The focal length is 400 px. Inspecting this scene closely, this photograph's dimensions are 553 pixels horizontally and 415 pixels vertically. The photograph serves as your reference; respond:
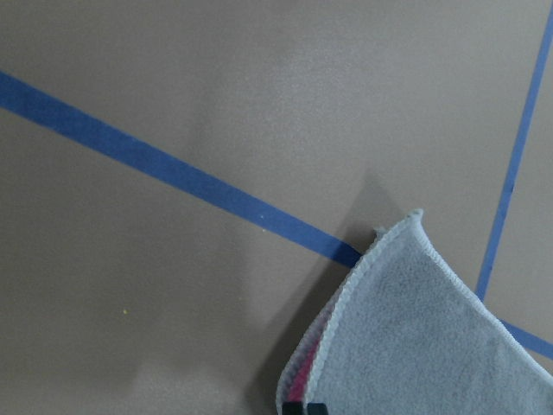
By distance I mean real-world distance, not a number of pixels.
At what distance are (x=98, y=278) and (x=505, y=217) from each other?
0.23 meters

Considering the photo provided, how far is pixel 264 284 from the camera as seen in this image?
0.17 meters

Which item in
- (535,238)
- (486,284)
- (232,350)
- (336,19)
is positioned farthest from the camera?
(535,238)

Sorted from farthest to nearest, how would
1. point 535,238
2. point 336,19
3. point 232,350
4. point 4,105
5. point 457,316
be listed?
1. point 535,238
2. point 457,316
3. point 336,19
4. point 232,350
5. point 4,105

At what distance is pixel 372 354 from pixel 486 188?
4.86 inches

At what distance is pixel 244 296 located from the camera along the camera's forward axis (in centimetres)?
16.6

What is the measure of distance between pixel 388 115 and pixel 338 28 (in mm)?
48

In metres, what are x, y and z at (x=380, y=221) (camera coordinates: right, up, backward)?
(0.052, -0.006, -0.200)

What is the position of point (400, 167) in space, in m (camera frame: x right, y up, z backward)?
(0.063, 0.021, -0.206)

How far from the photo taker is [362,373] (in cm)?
18.6

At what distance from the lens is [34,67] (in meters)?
0.13

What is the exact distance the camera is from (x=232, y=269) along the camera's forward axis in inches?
6.41

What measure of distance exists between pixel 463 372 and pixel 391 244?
9.2 centimetres

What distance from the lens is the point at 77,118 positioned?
13.5cm

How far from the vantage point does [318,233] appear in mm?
182

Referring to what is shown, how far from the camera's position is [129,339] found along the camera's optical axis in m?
0.14

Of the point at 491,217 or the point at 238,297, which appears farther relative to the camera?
the point at 491,217

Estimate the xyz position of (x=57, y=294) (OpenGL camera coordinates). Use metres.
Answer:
(-0.073, -0.028, -0.133)

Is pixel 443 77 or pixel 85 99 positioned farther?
pixel 443 77

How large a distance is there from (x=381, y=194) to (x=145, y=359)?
12.9cm

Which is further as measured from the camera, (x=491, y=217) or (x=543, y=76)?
(x=543, y=76)

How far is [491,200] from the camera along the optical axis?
242 mm

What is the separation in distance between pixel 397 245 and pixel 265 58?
0.344 ft
